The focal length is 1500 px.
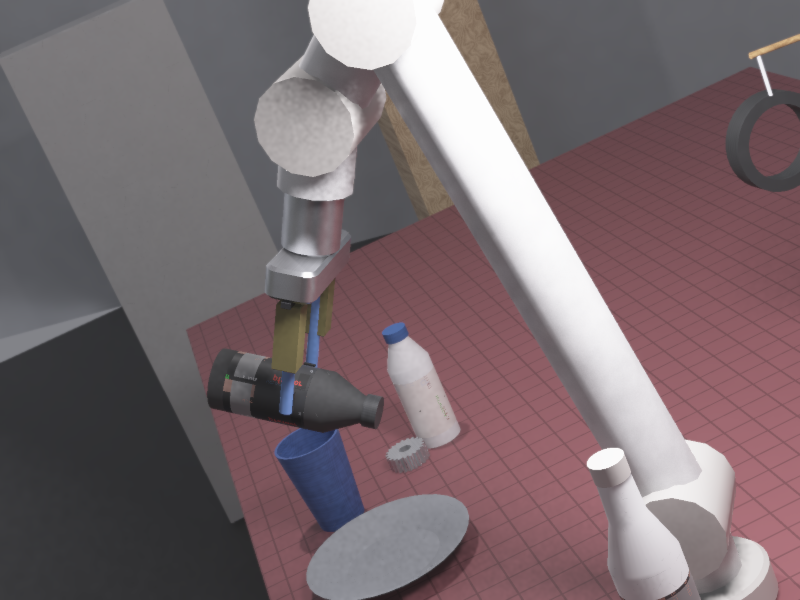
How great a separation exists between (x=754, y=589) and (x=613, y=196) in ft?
3.940

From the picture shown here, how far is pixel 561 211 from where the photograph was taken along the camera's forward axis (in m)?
2.439

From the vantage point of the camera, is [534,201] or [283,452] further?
[283,452]

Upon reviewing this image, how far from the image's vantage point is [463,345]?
209.4cm

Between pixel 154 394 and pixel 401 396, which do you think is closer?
pixel 401 396

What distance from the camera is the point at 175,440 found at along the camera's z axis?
4.484m

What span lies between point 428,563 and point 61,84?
2159 mm

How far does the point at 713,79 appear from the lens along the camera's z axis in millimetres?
4893

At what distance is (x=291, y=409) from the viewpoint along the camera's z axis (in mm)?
1326

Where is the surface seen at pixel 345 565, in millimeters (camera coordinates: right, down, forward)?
(-60, 292, 1647)

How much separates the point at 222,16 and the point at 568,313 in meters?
4.283

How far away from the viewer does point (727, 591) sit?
4.219 ft

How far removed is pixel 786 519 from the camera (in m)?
1.411

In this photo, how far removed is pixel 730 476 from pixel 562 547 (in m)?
0.261

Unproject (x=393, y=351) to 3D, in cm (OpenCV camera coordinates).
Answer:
(-0.8, 6.2, 180.7)

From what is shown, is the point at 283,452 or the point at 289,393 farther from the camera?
the point at 283,452

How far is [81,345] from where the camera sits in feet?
18.836
